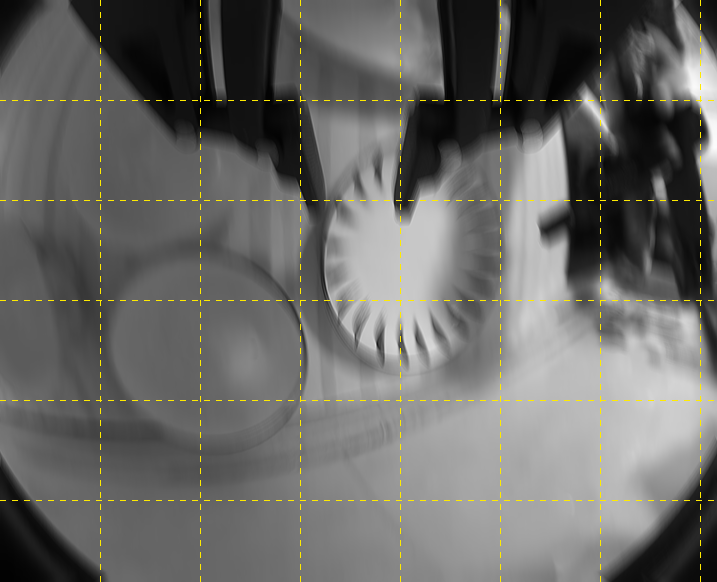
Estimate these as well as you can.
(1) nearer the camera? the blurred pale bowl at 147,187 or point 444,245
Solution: the blurred pale bowl at 147,187
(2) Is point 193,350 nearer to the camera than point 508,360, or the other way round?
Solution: point 193,350
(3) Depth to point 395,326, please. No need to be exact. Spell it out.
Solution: twenty-three centimetres
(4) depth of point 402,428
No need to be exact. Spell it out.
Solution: twenty-one centimetres
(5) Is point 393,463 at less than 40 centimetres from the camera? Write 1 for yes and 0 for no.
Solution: 1
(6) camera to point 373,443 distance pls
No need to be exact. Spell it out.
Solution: nineteen centimetres
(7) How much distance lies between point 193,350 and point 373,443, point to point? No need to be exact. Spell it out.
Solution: fifteen centimetres
